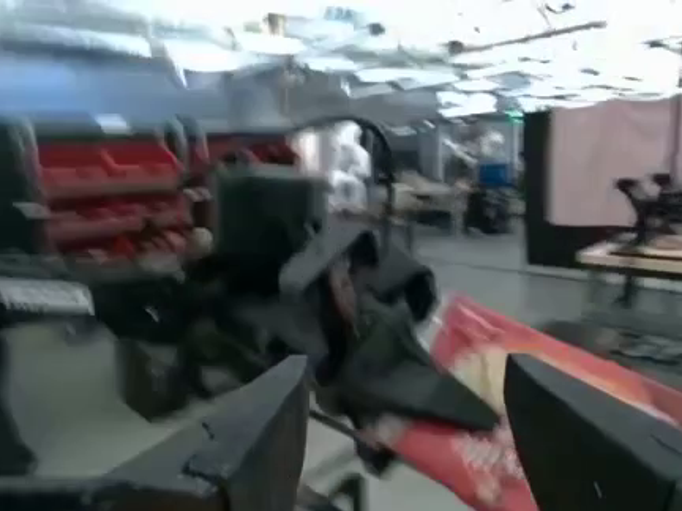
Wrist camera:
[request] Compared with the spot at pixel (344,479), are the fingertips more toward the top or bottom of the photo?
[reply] top
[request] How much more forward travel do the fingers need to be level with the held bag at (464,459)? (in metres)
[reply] 0.099
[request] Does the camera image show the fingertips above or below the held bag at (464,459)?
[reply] above
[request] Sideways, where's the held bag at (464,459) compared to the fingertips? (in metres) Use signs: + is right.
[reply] 0.041
